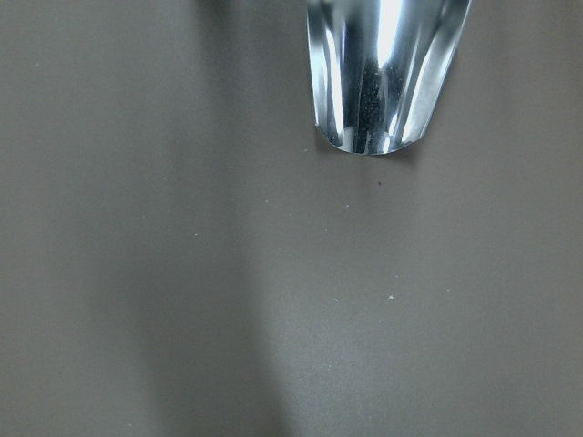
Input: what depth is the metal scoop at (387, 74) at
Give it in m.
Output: 0.265 meters, roughly.
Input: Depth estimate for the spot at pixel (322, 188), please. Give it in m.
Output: About 0.292 meters from the camera.
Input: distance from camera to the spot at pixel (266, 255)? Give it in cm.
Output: The camera is 29.5 centimeters from the spot at pixel (266, 255).
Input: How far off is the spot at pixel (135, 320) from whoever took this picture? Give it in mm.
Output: I'd estimate 299 millimeters.
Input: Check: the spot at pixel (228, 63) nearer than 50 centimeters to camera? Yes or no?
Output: Yes
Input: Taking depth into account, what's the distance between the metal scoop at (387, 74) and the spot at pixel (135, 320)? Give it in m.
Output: 0.239 meters
